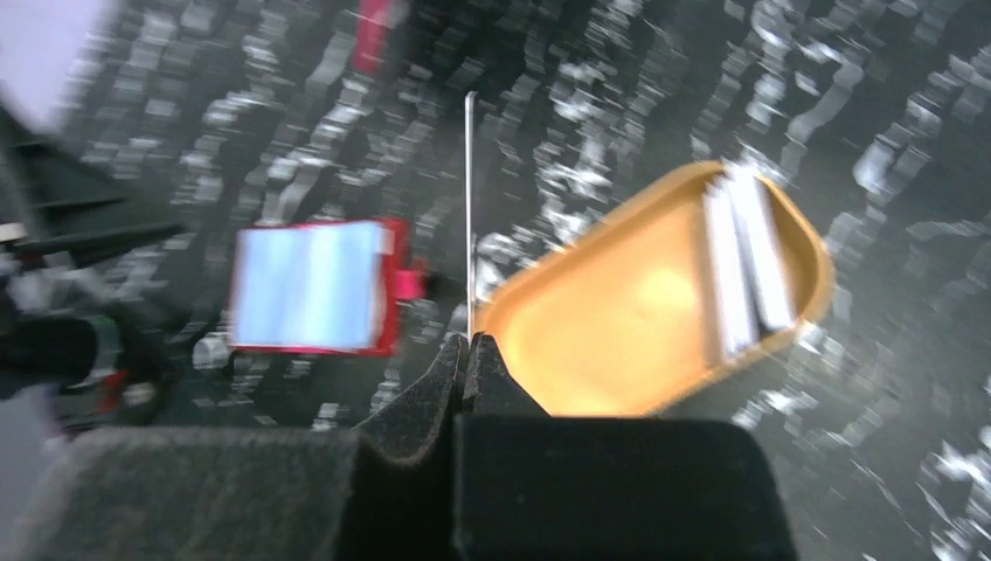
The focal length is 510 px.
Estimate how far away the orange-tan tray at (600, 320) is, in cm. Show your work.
Real span ≈ 11.0 cm
Edges: (604, 219), (712, 381)
Apparent span = √((712 − 604)² + (381 − 219)²) = 195 px
Depth = focal length × real span / apparent span = 510 × 11.0 / 195 = 28.8 cm
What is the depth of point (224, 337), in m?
0.427
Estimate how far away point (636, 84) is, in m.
0.336
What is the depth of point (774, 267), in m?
0.238
